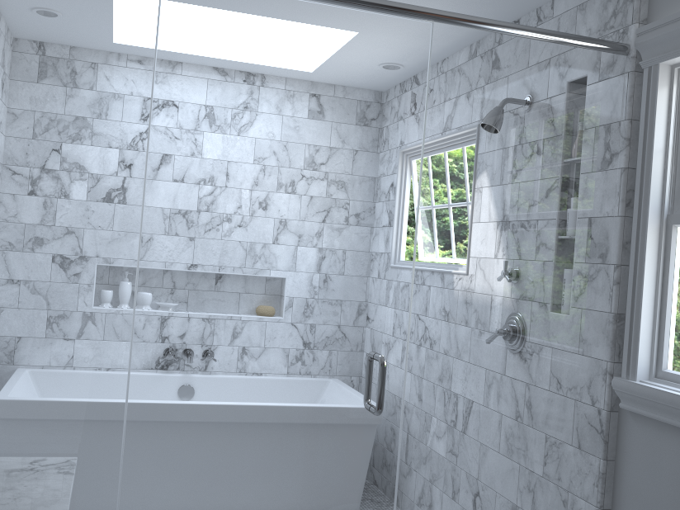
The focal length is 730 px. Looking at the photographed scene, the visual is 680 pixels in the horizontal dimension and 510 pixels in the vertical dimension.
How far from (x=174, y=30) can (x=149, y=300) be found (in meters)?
2.70

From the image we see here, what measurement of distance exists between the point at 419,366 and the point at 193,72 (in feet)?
11.7

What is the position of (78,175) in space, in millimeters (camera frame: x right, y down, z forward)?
(-2306, -703, 6388)

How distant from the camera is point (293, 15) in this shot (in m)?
6.48

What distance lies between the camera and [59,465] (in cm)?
182

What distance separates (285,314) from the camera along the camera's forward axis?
626 centimetres

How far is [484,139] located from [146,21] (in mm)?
3385

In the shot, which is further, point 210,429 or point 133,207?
point 133,207

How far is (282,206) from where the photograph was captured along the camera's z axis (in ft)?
21.9

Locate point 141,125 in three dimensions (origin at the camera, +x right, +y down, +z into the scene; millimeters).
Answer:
(-1832, -1192, 6687)

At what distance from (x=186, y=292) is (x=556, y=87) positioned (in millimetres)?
3621

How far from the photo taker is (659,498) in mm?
2260

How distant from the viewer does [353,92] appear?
24.3 feet

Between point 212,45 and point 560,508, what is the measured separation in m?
5.02

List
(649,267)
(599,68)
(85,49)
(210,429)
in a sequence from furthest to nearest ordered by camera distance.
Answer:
(85,49) → (599,68) → (210,429) → (649,267)

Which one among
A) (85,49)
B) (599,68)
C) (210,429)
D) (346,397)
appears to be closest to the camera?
(210,429)

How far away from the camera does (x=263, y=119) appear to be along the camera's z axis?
7.00 metres

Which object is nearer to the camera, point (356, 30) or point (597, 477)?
point (597, 477)

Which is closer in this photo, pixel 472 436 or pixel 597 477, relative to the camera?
pixel 597 477

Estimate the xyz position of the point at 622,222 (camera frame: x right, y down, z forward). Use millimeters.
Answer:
(938, -109, 2458)

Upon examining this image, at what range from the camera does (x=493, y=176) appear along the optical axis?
6142 mm

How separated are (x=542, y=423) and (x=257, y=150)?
3.54m

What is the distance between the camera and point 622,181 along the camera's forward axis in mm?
2465
